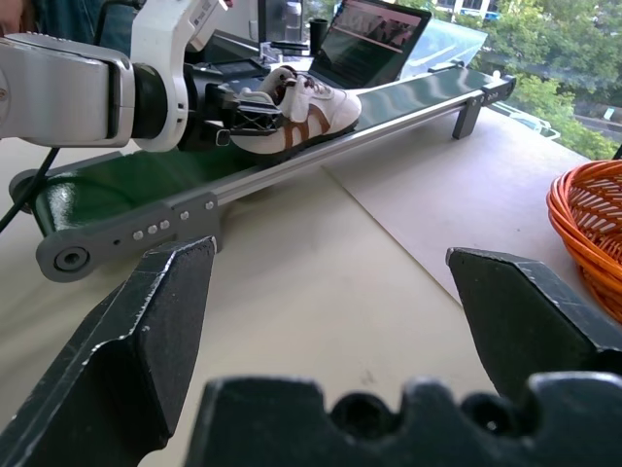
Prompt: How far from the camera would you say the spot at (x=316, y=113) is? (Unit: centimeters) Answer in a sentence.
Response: The spot at (x=316, y=113) has a depth from the camera of 33.3 centimeters.

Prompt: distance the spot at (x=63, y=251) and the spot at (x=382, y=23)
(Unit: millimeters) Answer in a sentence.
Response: Taking depth into account, the spot at (x=63, y=251) and the spot at (x=382, y=23) are 617 millimeters apart.

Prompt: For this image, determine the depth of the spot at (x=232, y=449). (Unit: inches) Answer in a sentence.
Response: The z-distance from the camera to the spot at (x=232, y=449) is 1.7 inches.

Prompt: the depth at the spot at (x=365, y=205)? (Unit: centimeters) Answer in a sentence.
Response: Relative to the camera, the spot at (x=365, y=205) sits at a depth of 38.0 centimeters.

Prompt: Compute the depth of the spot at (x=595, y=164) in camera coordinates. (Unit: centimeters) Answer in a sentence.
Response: From the lens, the spot at (x=595, y=164) is about 35.1 centimeters away.

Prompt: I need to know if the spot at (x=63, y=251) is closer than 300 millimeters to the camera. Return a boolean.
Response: true

